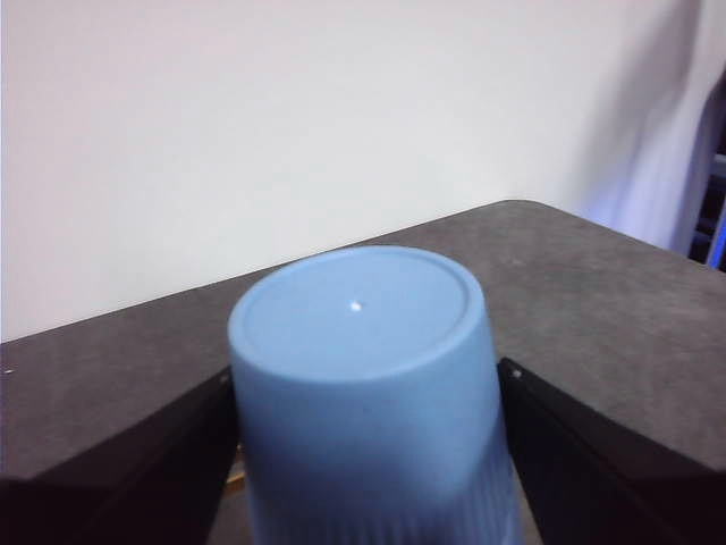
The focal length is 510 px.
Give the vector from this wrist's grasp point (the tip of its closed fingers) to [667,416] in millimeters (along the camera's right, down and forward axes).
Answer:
(252, 95, 308)

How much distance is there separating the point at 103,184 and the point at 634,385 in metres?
0.554

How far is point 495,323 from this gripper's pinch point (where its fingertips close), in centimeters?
45.2

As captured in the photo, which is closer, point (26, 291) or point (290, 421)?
point (290, 421)

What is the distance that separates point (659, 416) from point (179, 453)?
0.453 m

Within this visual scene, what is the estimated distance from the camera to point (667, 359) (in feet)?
1.661

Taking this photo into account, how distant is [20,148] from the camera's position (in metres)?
0.482

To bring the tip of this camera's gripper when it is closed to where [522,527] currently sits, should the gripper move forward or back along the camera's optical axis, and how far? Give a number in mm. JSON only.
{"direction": "forward", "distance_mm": 206}

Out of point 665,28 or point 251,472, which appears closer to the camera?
point 251,472

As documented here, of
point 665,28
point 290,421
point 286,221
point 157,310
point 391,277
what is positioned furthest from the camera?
point 665,28

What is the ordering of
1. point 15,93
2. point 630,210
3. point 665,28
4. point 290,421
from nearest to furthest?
point 290,421
point 15,93
point 665,28
point 630,210

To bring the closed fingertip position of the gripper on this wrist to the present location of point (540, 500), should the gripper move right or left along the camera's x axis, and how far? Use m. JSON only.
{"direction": "right", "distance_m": 0.035}

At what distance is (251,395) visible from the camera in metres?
0.100

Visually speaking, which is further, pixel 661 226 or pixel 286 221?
pixel 661 226

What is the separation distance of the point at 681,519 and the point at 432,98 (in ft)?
2.224

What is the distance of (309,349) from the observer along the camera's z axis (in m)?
0.097

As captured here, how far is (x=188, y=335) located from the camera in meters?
0.550

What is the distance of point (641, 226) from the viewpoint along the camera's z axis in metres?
1.053

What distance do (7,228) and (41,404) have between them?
0.177 m

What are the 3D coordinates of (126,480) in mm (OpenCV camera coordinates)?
(-37, 32, 79)

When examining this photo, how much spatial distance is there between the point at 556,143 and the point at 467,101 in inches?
8.20

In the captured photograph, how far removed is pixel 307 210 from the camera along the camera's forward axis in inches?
26.24

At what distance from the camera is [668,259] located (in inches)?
27.15

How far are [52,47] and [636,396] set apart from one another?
1.996ft

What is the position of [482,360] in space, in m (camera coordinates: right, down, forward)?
(0.022, 0.018, 0.104)

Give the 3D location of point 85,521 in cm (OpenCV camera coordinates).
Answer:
(-3.9, 3.4, 7.0)

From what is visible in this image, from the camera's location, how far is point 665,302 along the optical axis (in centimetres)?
59.4
